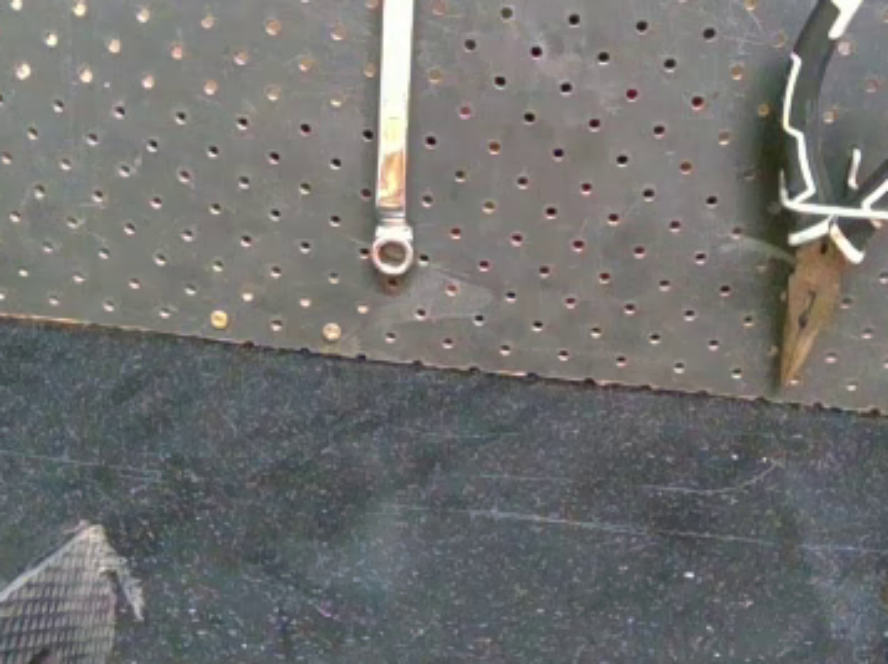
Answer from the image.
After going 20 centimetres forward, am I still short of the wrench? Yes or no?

yes

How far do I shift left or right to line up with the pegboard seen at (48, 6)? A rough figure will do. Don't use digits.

left nineteen centimetres

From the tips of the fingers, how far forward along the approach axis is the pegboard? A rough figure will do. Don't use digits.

twenty-five centimetres

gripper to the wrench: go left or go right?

left

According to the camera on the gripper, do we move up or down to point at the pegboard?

up

